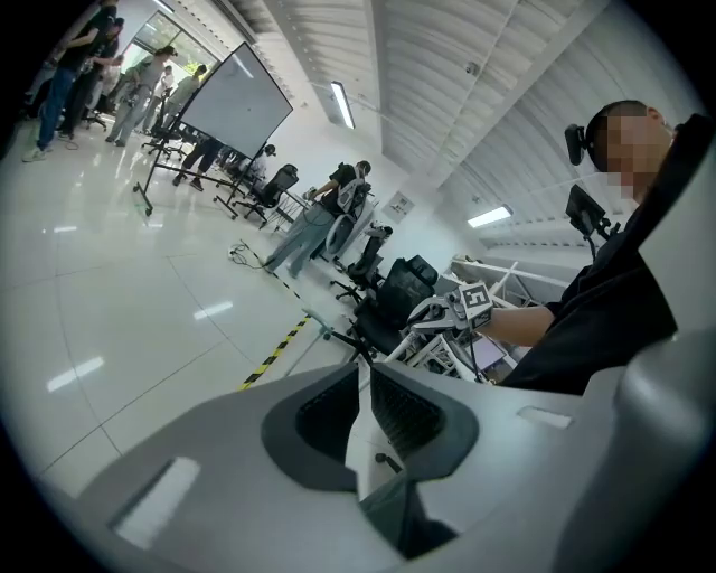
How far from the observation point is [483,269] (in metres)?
2.479

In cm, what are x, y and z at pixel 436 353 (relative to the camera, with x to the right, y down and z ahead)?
(101.0, 93.0, 204.3)

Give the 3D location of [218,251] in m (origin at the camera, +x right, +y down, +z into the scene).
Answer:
(-1.381, -0.312, 1.344)

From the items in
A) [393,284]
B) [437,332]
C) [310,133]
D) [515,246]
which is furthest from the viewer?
[310,133]

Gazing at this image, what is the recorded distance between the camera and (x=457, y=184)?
111.04 inches

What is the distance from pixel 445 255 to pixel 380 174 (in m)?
2.427

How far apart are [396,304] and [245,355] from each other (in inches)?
52.92

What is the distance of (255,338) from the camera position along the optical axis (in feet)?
3.307

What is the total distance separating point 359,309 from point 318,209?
113.4cm

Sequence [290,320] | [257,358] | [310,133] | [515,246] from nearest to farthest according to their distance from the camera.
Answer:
[257,358], [290,320], [515,246], [310,133]

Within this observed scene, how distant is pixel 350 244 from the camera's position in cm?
370.5

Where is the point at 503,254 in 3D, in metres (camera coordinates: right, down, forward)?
(3.087, -0.621, 2.981)

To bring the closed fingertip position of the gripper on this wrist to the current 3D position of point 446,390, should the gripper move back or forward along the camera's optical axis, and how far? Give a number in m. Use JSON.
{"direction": "back", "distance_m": 0.041}

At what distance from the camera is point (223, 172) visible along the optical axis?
2761 millimetres

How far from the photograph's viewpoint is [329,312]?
199.9cm

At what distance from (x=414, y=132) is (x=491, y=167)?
146.5 centimetres

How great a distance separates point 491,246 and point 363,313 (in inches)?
162.47

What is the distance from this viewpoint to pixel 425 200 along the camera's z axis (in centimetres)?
349.7

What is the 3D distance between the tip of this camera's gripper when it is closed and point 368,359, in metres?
1.557

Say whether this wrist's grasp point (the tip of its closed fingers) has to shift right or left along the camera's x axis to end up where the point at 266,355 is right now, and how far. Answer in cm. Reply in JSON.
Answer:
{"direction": "left", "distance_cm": 62.4}

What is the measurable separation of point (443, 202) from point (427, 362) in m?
3.427

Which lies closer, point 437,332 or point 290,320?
point 437,332

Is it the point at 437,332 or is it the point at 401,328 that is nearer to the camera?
the point at 437,332

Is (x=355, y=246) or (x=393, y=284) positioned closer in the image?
(x=393, y=284)

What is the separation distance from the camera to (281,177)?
7.525 ft

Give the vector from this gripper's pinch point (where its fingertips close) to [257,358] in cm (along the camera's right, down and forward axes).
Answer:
(-64.9, 41.7, 79.7)

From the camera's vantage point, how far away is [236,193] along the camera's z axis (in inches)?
109.05
